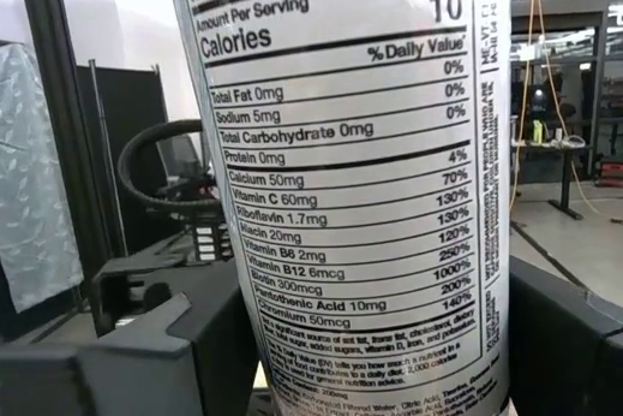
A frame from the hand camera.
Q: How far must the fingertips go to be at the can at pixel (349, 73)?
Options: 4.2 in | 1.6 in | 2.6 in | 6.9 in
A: 2.6 in
